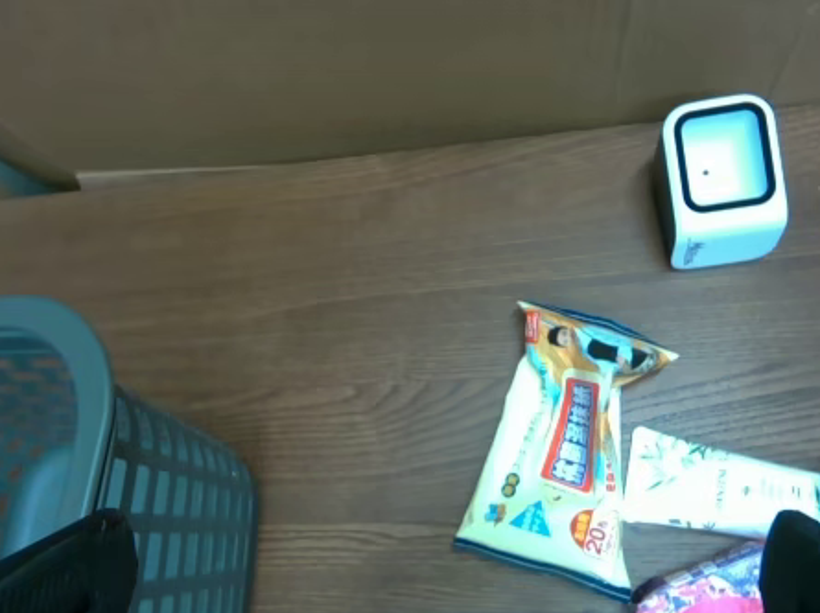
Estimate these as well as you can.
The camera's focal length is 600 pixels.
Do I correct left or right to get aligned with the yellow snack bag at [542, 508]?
Right.

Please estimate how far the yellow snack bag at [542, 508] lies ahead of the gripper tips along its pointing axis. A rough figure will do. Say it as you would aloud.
Twenty-nine centimetres.

